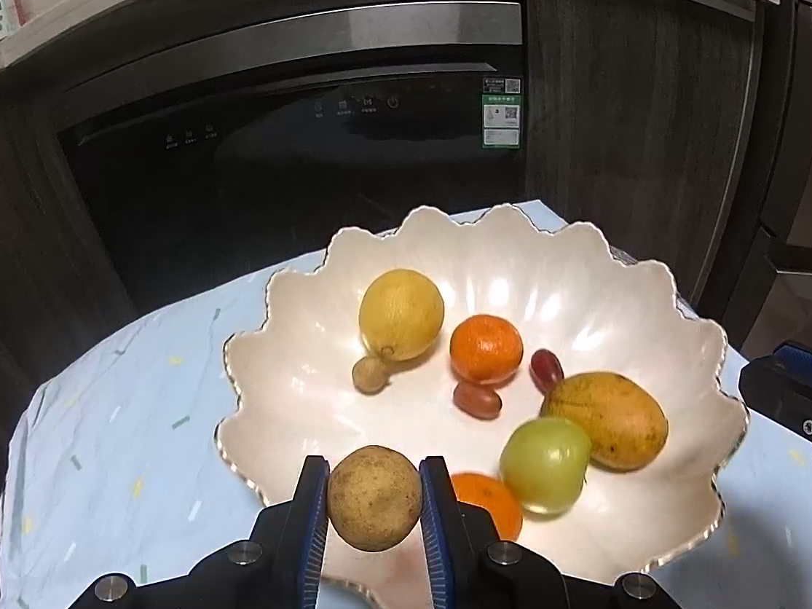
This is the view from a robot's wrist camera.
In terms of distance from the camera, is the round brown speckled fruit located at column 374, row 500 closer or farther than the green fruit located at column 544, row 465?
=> closer
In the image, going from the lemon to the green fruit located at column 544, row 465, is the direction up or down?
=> down
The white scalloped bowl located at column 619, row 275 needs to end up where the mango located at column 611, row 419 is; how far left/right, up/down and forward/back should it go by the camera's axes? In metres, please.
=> left: 0.042 / down: 0.087 / back: 0.058
